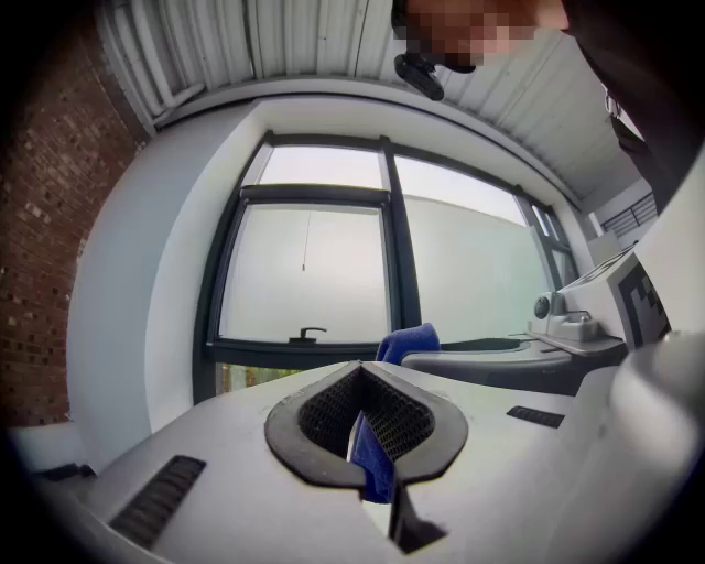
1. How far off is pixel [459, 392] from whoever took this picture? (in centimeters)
6.2 centimeters
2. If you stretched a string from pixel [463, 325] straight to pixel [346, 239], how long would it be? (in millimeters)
775 millimeters
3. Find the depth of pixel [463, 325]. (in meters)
0.795 meters
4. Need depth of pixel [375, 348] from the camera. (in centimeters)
66.8 centimeters
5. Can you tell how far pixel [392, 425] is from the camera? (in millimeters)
72 millimeters
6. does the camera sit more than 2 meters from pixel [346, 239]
nope
